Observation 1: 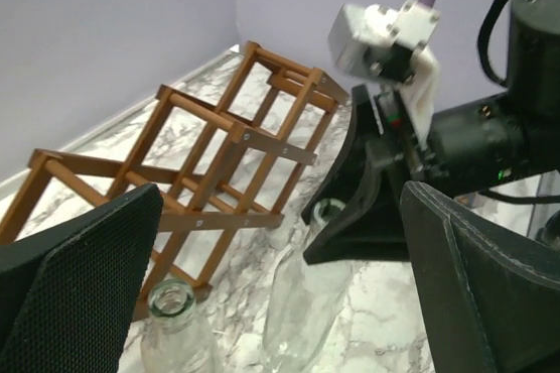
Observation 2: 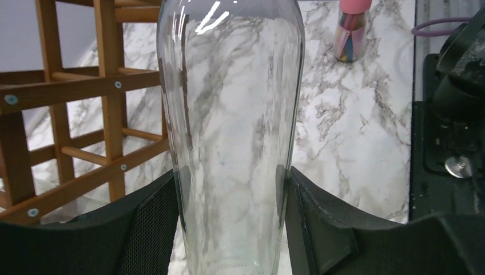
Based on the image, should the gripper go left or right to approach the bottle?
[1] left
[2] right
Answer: [2] right
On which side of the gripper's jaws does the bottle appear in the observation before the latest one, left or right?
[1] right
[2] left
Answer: [2] left
